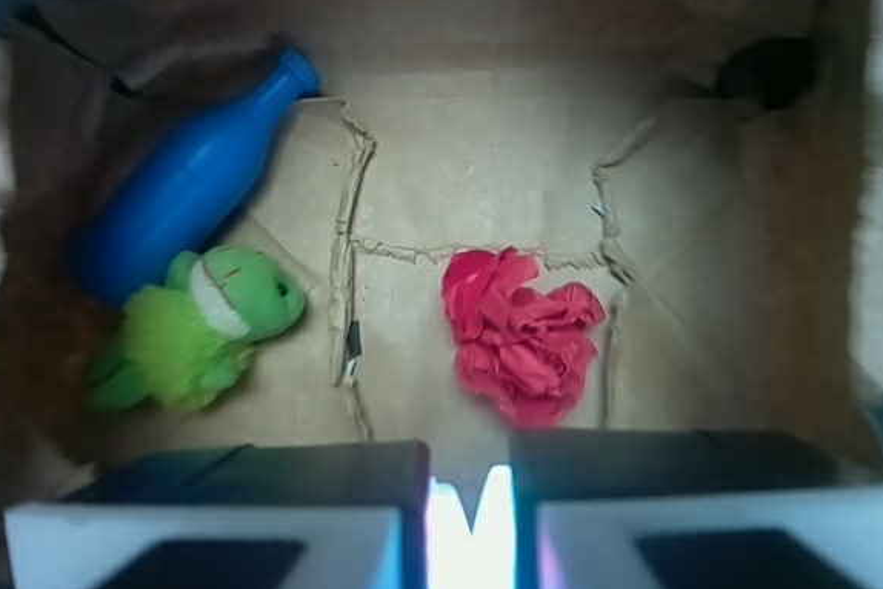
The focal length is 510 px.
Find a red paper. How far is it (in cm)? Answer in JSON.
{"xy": [525, 354], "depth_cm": 18.2}
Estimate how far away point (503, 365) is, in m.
0.183
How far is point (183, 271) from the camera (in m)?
0.172
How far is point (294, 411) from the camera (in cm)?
19.4
